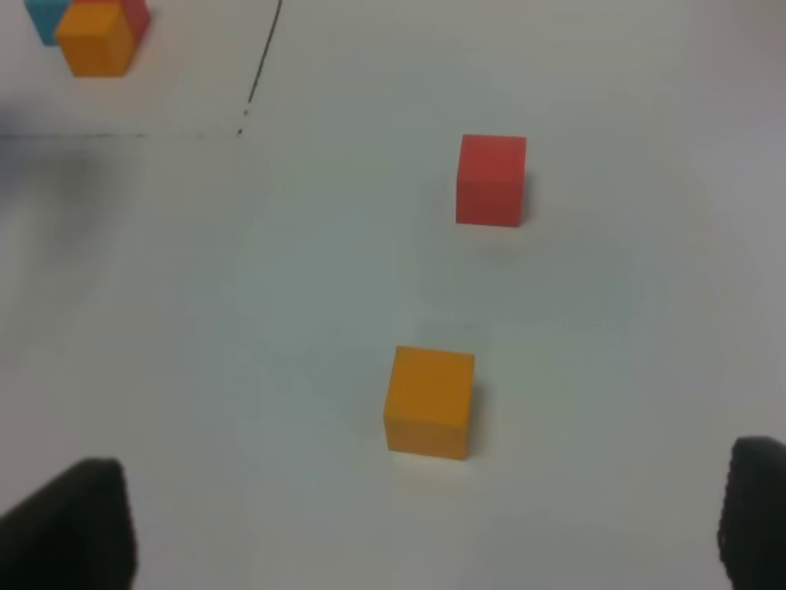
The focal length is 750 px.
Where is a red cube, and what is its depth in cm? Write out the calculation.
Pixel: (491, 181)
Edges: (487, 225), (494, 136)
Apparent size = sqrt((494 - 487)^2 + (225 - 136)^2) = 89 px
Actual size: about 5.5 cm
Distance = focal length * actual size / apparent size = 750 * 5.5 / 89 = 46.3 cm
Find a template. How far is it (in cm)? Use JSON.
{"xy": [92, 30], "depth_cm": 54.0}
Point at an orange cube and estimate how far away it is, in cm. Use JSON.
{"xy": [429, 401], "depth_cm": 35.6}
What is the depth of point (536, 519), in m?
0.358
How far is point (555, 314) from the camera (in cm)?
43.3
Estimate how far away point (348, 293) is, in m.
0.442
